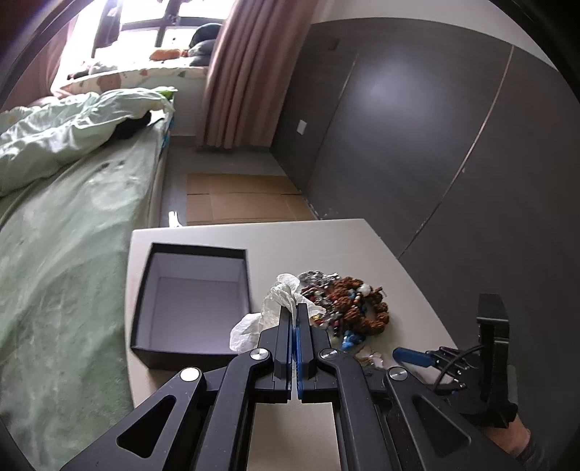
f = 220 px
So how far away from us is the crumpled white translucent pouch near (281, 303) in this picture?

12.1 centimeters

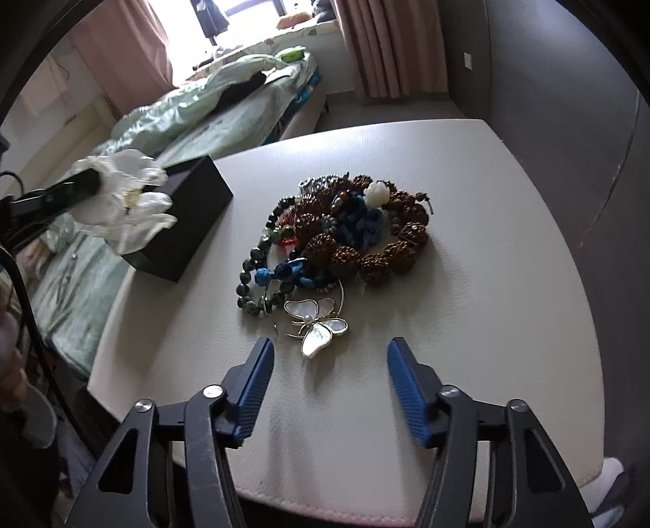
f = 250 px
So how far away from us is the dark green beads near (260, 260) in this picture?

18.1 centimeters

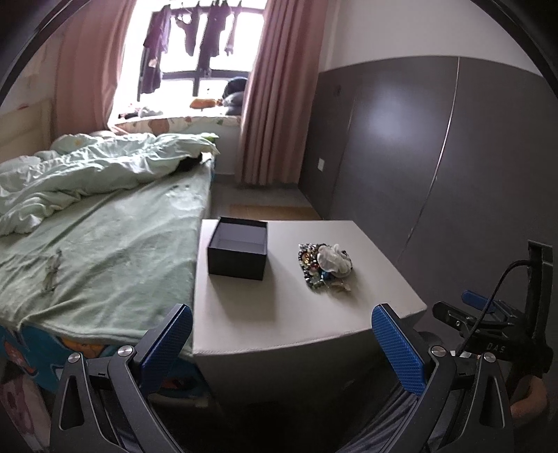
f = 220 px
So how far away from us is the bed near (105, 237) in this picture?

39.4 centimeters

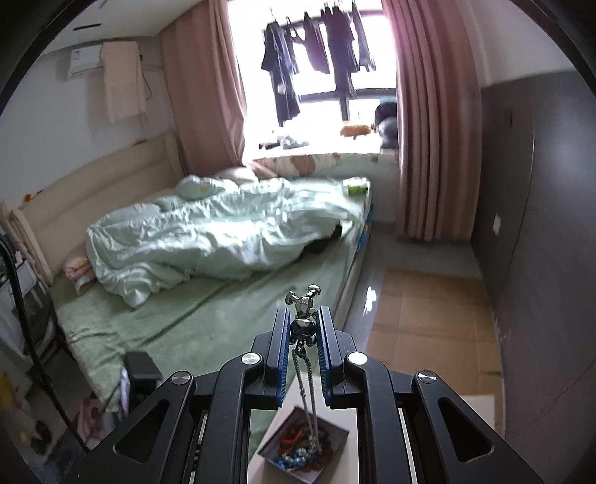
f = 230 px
So how far away from us is the rumpled pale quilt near (209, 238) in this picture?

84.4 centimeters

